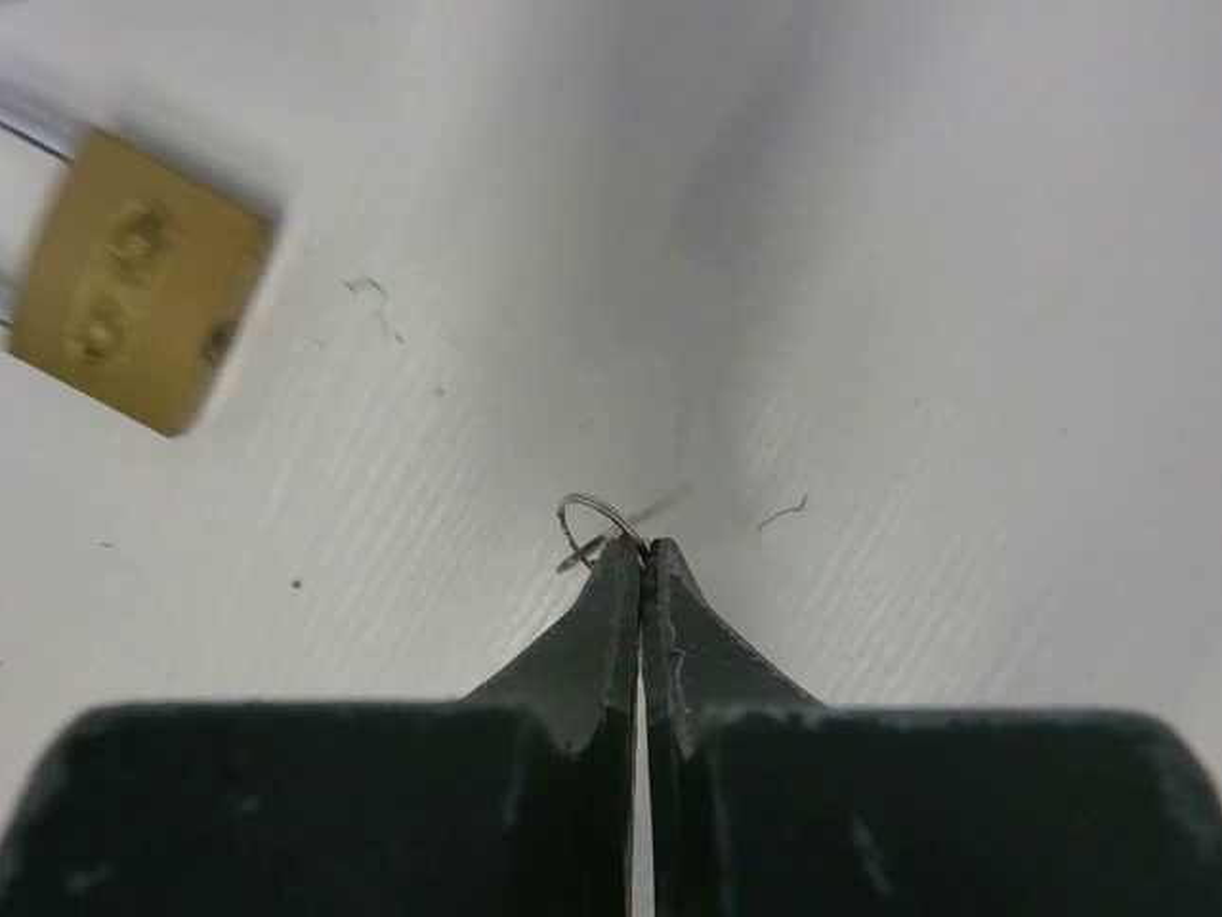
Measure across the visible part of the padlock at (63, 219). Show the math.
Physical size ≈ 5.8 cm
Edge pixels: (7, 325), (110, 134)
Apparent size = √((110 - 7)² + (325 - 134)²) = 217 px
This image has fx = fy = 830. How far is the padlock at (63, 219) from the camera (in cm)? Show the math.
Depth = focal length × physical size / apparent size = 830 × 5.8 / 217 = 22.2 cm
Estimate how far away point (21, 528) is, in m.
0.244
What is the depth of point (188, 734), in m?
0.034
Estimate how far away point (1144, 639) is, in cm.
25.3
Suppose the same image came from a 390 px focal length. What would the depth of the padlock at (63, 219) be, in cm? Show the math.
Depth = focal length × physical size / apparent size = 390 × 5.8 / 217 = 10.4 cm
